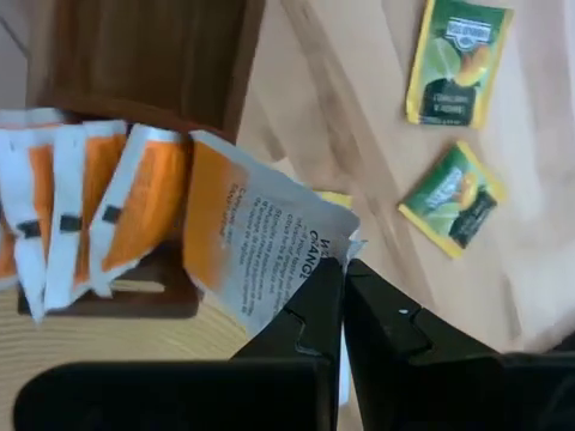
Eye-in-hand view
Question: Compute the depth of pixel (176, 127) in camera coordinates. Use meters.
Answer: 0.164 meters.

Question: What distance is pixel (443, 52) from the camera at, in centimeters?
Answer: 23.4 centimeters.

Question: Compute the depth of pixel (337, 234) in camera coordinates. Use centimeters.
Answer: 10.5 centimeters.

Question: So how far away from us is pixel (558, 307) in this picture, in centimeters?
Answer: 36.9 centimeters.

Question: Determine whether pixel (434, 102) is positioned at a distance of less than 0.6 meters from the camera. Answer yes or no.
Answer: Yes.

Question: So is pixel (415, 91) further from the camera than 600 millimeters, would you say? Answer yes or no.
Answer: No.

